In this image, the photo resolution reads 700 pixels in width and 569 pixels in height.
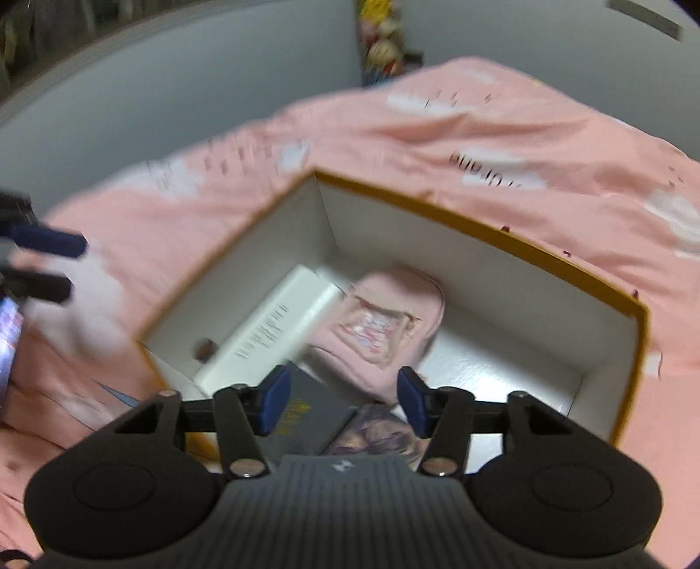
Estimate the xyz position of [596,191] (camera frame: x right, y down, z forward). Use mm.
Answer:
(370, -154, 359)

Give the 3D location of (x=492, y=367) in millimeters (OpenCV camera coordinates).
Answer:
(128, 63, 260)

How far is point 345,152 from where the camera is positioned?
424 millimetres

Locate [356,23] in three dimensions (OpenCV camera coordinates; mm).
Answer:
(70, -1635, 1469)

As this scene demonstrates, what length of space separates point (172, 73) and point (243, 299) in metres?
1.300

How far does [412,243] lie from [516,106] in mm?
461

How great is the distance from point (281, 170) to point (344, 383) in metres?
0.292

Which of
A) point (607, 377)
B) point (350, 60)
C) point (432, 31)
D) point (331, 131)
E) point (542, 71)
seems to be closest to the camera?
point (607, 377)

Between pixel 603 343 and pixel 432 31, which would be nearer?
pixel 603 343

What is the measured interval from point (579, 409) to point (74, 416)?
0.431m

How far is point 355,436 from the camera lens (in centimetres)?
23.4

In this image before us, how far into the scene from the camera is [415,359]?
258 mm

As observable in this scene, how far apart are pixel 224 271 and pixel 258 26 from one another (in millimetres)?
1539

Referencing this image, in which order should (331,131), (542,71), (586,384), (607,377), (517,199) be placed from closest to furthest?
(607,377) → (586,384) → (517,199) → (331,131) → (542,71)

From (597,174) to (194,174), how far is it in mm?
633

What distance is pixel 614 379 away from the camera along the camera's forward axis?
0.518ft

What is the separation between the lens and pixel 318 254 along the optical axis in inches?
13.69

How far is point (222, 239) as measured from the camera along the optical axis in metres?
0.310

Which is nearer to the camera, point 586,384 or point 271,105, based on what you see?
point 586,384

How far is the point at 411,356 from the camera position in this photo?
25.3 centimetres

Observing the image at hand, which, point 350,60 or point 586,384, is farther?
point 350,60

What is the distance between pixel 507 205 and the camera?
13.95 inches

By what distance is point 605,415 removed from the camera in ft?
0.471
